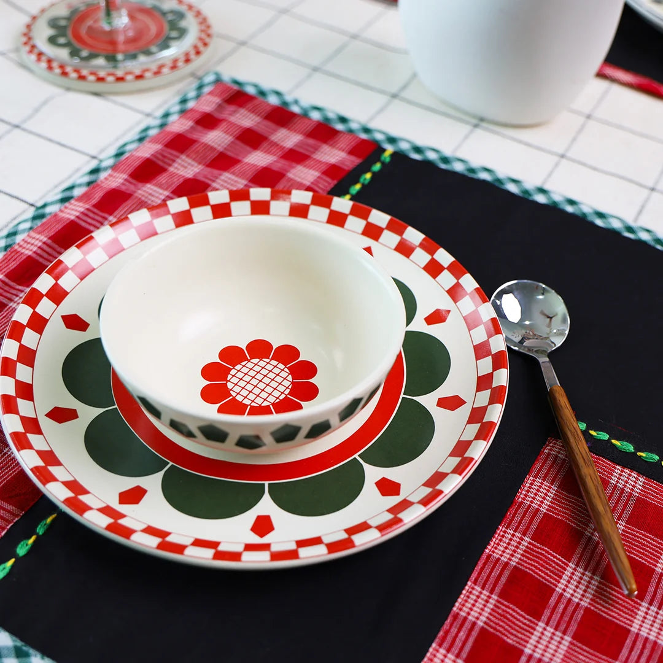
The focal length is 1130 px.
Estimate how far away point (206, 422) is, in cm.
46.7
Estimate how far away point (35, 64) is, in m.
0.82
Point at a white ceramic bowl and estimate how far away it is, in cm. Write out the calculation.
Location: (254, 330)
Edge pixels: (102, 333), (403, 328)
Size in the image = √((403 - 102)² + (333 - 328)²) = 301 px
Real size ≈ 14.6 cm
Depth = focal length · real size / size in the image = 1130 · 14.6 / 301 = 54.8 cm
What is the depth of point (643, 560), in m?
0.51
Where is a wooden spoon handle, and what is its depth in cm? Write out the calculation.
Location: (592, 488)
Edge pixels: (552, 387), (631, 595)
Size in the image = √((631 - 552)² + (595 - 387)²) = 222 px
Real size ≈ 10.2 cm
Depth = focal length · real size / size in the image = 1130 · 10.2 / 222 = 51.9 cm
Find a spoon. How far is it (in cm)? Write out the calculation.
Location: (538, 339)
Edge pixels: (517, 280), (631, 596)
Size in the image = √((631 - 517)² + (596 - 280)²) = 336 px
Real size ≈ 17.5 cm
Depth = focal length · real size / size in the image = 1130 · 17.5 / 336 = 58.9 cm
